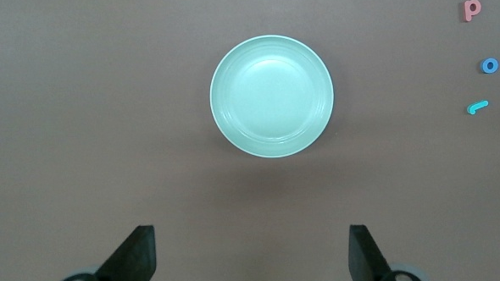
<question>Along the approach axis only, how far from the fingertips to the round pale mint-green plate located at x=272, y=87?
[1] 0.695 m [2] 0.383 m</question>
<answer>2</answer>
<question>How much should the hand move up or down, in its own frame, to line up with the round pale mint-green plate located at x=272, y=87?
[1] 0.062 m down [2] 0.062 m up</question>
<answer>2</answer>
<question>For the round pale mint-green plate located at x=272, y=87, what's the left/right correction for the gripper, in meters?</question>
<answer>0.007 m right</answer>
